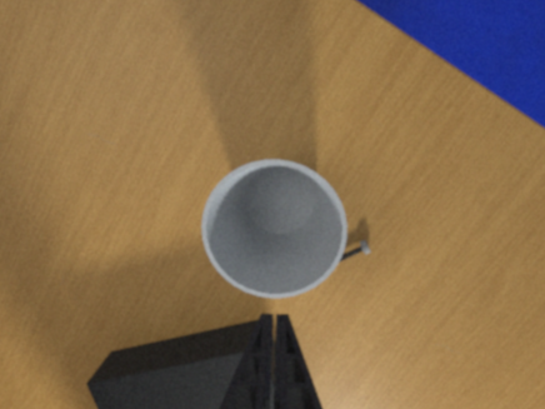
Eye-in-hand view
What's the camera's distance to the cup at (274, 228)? around 31.5 centimetres
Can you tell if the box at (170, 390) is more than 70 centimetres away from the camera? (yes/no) no
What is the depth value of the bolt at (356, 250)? around 31.2 centimetres
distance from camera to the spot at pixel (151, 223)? around 32.6 centimetres
